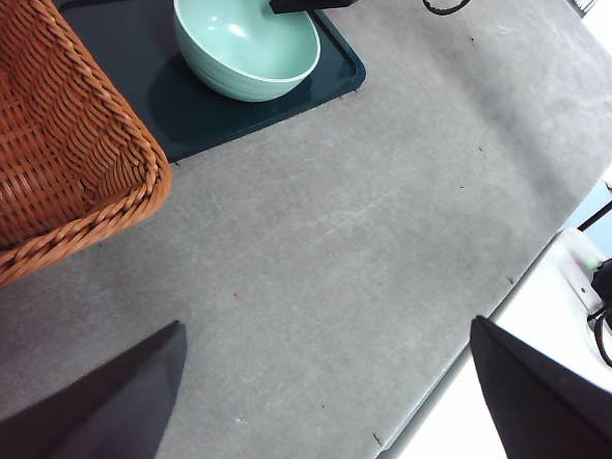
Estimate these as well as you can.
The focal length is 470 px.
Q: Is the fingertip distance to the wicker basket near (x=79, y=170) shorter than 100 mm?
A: No.
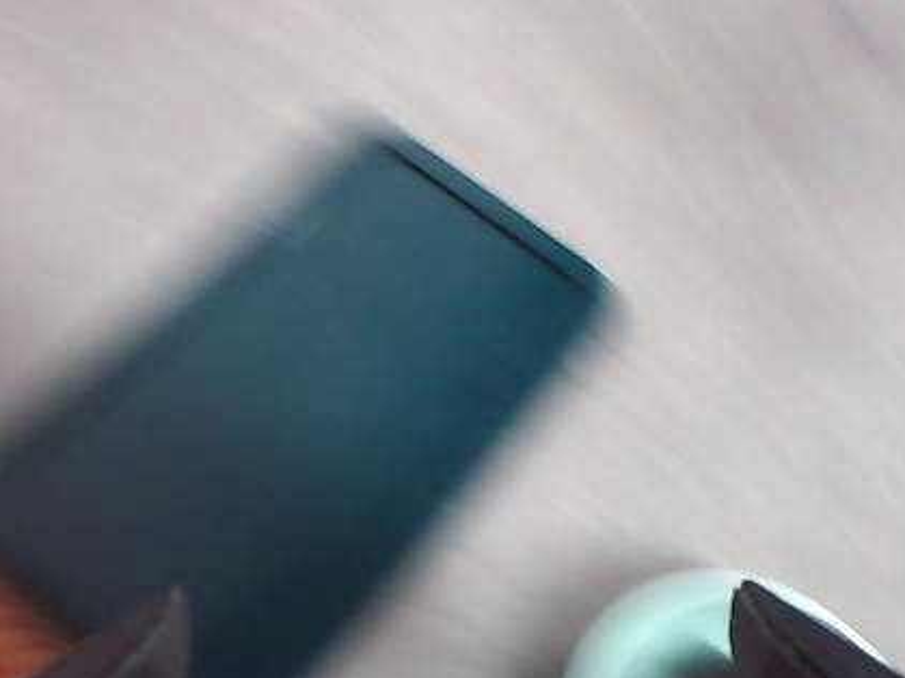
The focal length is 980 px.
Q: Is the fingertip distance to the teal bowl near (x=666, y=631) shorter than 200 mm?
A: No.
